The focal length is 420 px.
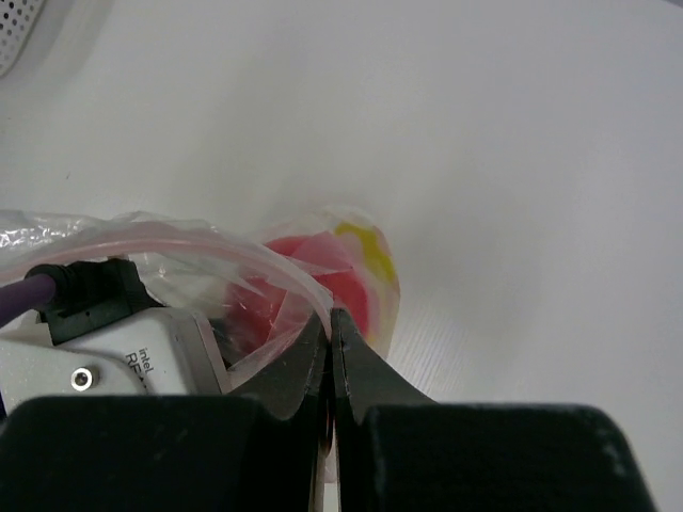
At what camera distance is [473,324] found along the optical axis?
406 millimetres

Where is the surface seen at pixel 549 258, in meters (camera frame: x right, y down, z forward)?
(0.205, -0.001, 0.411)

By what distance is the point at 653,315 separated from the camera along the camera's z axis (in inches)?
16.08

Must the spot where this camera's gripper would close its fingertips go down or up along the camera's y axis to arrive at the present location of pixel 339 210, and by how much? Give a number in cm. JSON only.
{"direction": "up", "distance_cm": 6.8}

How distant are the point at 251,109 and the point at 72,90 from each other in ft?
0.611

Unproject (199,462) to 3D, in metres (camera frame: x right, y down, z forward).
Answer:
(-0.011, 0.015, 0.031)

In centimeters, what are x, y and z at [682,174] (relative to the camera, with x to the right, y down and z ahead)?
(34.7, -8.7, 42.0)

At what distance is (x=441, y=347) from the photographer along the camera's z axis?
0.404 metres

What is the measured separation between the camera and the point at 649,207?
0.416 m

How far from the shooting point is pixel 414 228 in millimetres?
413

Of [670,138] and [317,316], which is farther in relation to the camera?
[670,138]

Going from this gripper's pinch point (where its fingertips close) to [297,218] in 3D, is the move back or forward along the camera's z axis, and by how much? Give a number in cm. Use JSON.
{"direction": "forward", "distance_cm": 26.4}

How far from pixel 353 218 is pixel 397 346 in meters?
0.131

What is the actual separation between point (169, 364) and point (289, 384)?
0.033m

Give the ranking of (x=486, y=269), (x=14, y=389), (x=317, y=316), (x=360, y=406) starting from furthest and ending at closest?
(x=486, y=269) > (x=317, y=316) > (x=14, y=389) > (x=360, y=406)

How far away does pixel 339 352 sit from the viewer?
0.333 feet

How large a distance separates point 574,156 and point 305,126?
10.77 inches

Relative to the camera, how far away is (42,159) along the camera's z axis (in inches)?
16.47

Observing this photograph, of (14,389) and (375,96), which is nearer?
(14,389)

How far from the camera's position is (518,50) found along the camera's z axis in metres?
0.428

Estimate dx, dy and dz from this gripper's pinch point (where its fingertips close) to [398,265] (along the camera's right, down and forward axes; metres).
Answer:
(0.060, -0.015, 0.261)

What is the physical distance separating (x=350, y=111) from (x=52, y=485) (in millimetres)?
427

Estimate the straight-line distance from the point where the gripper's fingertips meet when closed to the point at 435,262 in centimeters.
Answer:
27.9

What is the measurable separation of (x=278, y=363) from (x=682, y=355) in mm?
474

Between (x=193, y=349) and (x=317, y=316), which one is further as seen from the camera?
(x=317, y=316)

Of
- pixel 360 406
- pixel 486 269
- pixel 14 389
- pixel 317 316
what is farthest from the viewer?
pixel 486 269

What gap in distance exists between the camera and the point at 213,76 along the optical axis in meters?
0.425
